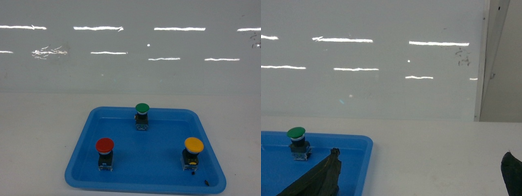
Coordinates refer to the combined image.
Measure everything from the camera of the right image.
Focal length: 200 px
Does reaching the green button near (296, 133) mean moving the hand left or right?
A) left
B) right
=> A)
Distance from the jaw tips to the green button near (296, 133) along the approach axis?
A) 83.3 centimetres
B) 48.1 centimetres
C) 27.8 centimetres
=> C)
